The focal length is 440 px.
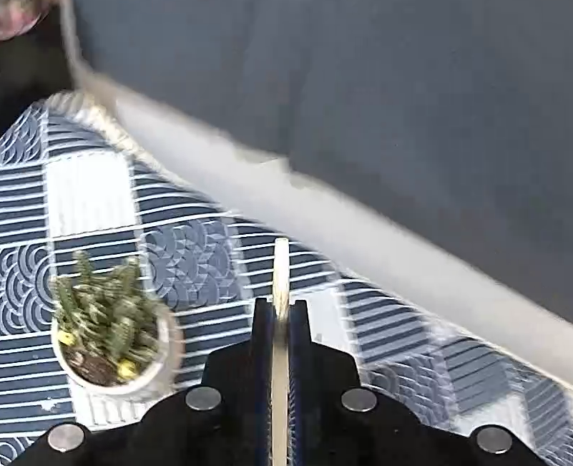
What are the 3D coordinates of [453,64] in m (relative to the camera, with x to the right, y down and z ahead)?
(0.099, -0.098, 0.232)

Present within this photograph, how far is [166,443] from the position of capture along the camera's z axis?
0.064m

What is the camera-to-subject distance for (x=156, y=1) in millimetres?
286

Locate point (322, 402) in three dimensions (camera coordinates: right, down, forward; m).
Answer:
(0.007, 0.033, 0.081)

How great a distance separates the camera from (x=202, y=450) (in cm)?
6.9

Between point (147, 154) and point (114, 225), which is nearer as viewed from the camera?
point (114, 225)

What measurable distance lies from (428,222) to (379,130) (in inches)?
4.20

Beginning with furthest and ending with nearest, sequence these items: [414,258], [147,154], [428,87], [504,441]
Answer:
1. [147,154]
2. [414,258]
3. [428,87]
4. [504,441]

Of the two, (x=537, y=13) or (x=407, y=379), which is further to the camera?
(x=407, y=379)

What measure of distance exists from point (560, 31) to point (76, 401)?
412mm

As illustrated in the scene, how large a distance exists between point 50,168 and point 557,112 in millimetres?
416

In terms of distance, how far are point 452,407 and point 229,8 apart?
39.1cm

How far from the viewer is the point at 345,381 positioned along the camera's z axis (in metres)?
0.088

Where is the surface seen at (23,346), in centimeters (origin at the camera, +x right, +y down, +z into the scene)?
(-21.5, 9.7, 30.8)

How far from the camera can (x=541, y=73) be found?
0.208 metres

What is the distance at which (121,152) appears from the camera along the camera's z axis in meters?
0.403

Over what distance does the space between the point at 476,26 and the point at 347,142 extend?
0.144m

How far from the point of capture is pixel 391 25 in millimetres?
230

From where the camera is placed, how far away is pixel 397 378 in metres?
0.378

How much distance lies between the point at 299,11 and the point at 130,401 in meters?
0.309

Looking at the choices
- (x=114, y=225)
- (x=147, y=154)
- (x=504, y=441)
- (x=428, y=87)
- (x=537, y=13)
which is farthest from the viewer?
(x=147, y=154)

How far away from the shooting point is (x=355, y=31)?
9.61 inches

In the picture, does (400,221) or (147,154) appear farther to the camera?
(147,154)
